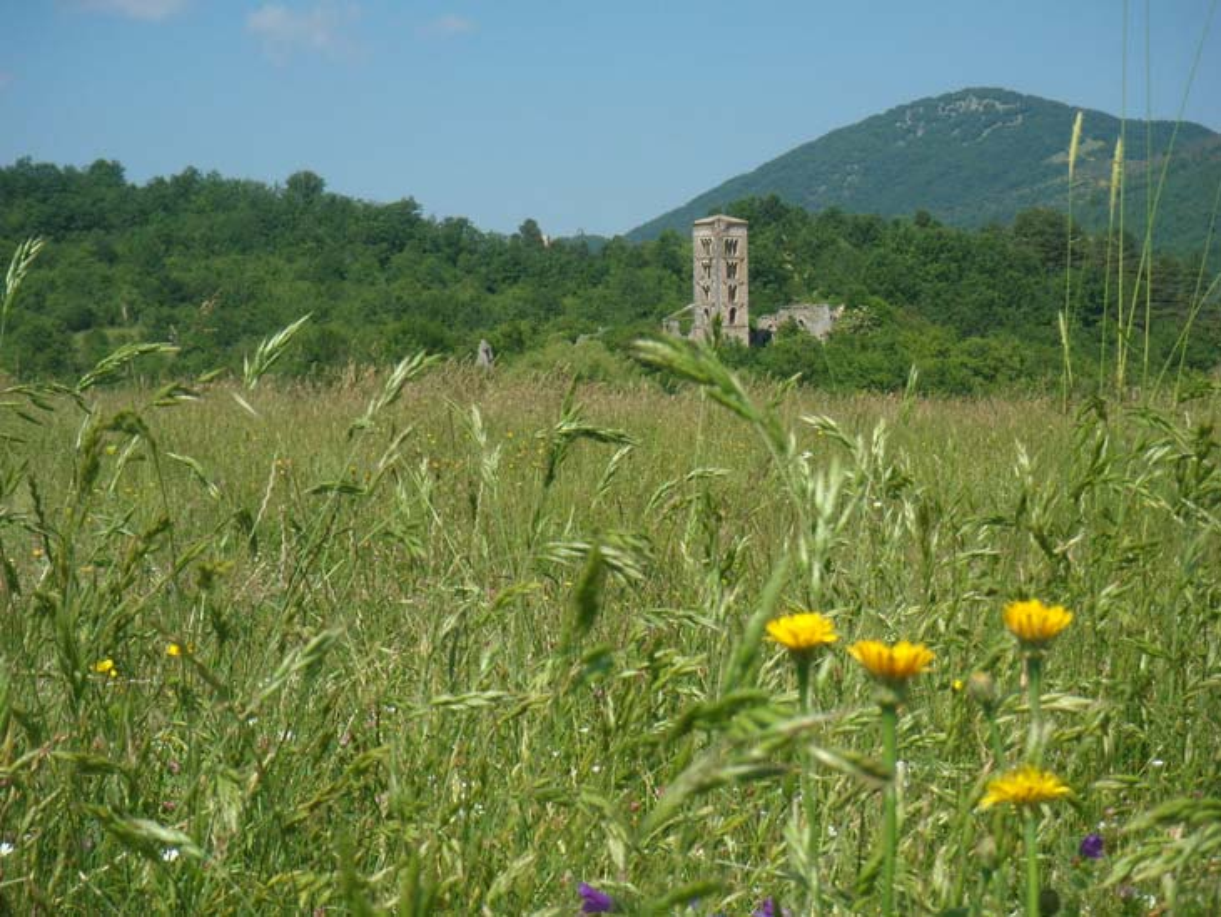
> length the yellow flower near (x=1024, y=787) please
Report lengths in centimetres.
It comes to about 4.3 centimetres.
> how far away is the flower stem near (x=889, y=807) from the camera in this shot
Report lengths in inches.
Its depth is about 35.0 inches.
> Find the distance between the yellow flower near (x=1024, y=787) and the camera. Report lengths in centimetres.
It's roughly 92.8 centimetres from the lens.
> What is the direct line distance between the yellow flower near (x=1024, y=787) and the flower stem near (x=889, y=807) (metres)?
Somewhere around 0.086 metres.
